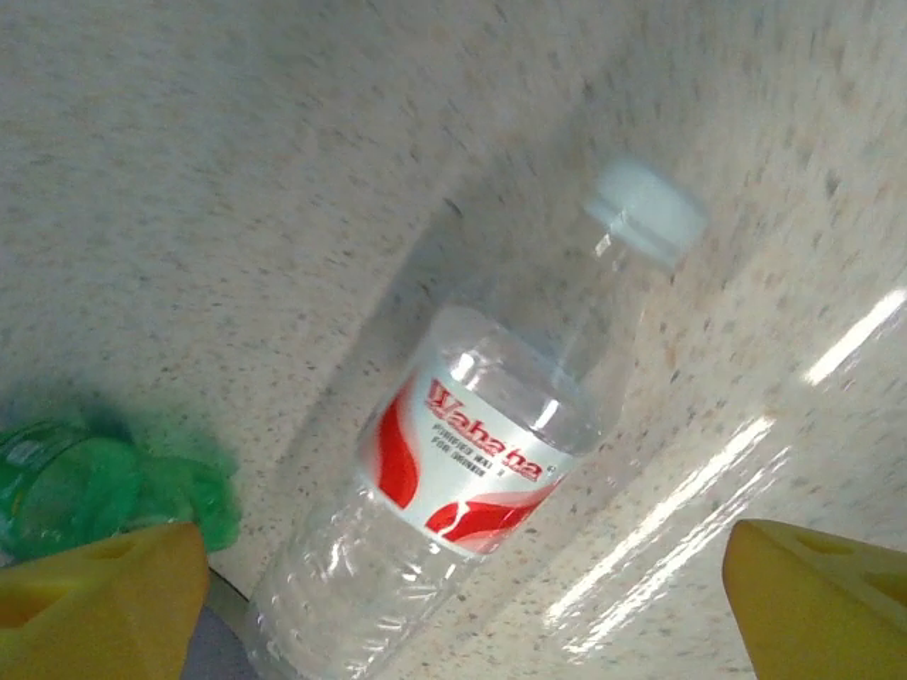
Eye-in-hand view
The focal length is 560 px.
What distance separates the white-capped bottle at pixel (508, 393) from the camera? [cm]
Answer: about 15.0 cm
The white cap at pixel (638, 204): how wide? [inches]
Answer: about 0.7 in
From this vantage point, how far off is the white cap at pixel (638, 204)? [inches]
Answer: about 5.5 in
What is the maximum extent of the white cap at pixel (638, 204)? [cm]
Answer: about 3.0 cm
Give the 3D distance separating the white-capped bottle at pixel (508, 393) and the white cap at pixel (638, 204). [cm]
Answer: about 5.9 cm
